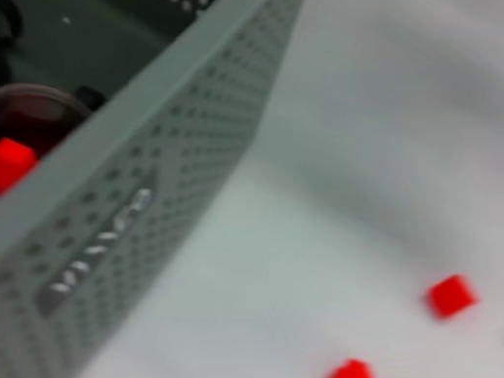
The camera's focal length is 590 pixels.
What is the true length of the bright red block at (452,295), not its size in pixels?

At full length, the bright red block at (452,295) measures close to 0.8 in.

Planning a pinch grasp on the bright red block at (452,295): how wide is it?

Edge to edge, the bright red block at (452,295) spans 0.6 in.

